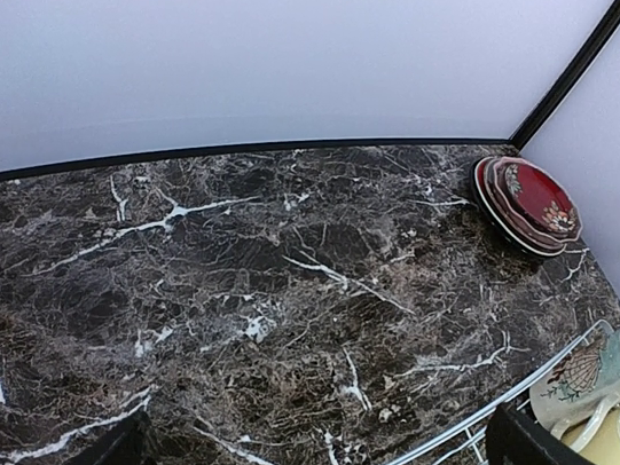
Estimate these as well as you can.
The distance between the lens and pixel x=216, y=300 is 388 mm.
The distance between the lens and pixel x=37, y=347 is 297 mm.
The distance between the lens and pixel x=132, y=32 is 350 mm.
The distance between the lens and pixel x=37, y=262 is 342 mm.
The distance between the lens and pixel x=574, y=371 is 351 mm.
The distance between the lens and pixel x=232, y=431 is 318 mm.
